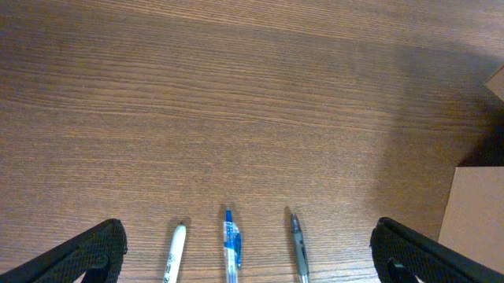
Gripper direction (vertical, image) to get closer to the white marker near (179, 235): down.
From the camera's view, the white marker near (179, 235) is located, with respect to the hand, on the left.
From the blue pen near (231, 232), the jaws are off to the right as seen in the photo.
